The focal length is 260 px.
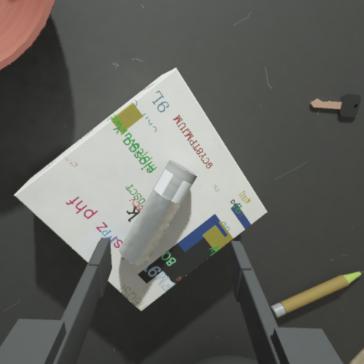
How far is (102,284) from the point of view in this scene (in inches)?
5.02

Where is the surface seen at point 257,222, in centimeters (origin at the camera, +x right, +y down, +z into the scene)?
(7.5, 4.1, 26.6)

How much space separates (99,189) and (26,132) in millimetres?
76

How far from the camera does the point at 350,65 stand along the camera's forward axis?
24.5 cm

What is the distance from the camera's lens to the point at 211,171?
187mm

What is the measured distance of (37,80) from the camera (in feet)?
0.59

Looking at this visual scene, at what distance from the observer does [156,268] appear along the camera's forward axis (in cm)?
19.7

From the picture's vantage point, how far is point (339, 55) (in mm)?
239

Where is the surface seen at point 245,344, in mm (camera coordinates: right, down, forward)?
(73, 190, 311)

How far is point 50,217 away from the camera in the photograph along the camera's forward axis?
16.4 centimetres

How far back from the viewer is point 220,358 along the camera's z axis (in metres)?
0.27

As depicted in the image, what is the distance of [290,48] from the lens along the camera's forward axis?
22.5cm

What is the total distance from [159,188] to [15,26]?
0.444ft

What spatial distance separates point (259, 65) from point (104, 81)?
5.01 inches

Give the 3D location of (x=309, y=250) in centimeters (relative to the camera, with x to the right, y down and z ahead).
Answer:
(13.9, 7.5, 29.6)

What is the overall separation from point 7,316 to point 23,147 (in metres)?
0.15

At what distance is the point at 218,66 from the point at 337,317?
0.34m
